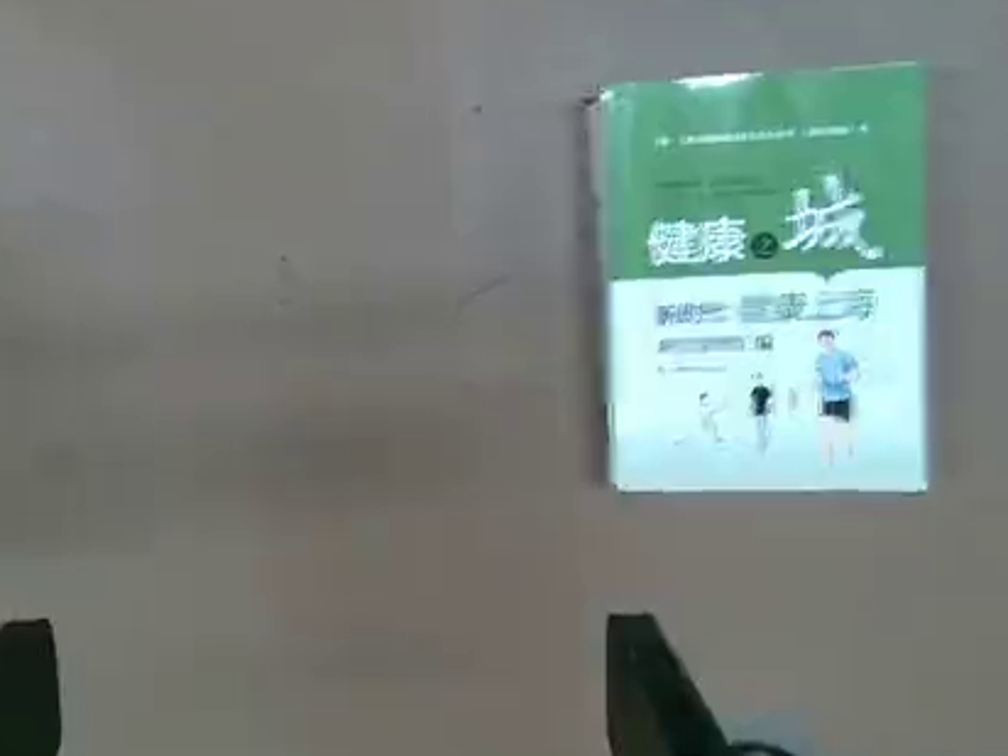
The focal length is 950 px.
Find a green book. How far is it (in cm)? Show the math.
Pixel: (764, 277)
Opposite edges: (756, 75), (760, 491)
Size in the image = sqrt((760 - 756)^2 + (491 - 75)^2) = 416 px
Physical size ≈ 23.7 cm
Distance = focal length * physical size / size in the image = 950 * 23.7 / 416 = 54.1 cm
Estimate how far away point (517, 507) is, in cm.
61.6
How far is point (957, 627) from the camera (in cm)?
58.4
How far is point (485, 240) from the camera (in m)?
0.601
